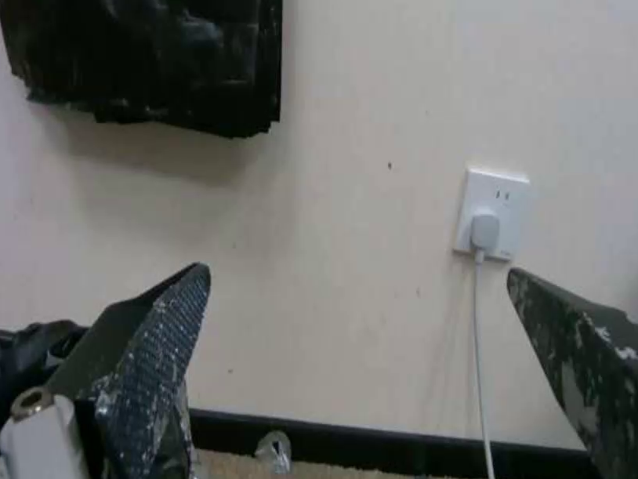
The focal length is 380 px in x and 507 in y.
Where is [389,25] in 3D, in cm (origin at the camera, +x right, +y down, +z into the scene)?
(8.6, -19.6, 46.3)

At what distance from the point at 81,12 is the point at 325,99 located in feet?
0.915

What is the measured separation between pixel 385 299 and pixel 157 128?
1.200 feet

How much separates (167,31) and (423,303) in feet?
1.417

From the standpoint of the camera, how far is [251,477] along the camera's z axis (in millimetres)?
598

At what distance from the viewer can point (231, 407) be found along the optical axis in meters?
0.642

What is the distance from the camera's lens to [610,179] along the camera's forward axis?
50.6cm

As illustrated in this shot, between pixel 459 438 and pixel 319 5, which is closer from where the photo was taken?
pixel 319 5

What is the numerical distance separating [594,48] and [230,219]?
0.501 metres

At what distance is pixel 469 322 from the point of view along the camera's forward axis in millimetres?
579

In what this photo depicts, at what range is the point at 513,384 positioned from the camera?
60.9 centimetres

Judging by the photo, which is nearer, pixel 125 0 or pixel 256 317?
pixel 125 0

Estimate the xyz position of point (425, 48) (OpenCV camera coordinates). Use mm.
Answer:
(132, -178, 469)

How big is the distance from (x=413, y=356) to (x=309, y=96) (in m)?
0.340

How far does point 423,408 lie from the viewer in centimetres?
62.8

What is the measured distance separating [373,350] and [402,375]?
6.1 centimetres

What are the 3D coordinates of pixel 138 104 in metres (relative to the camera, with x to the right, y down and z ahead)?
(-0.203, -0.114, 0.437)

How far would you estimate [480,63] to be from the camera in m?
0.472

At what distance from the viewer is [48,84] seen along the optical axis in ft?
1.464

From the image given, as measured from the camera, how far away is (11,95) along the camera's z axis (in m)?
0.498
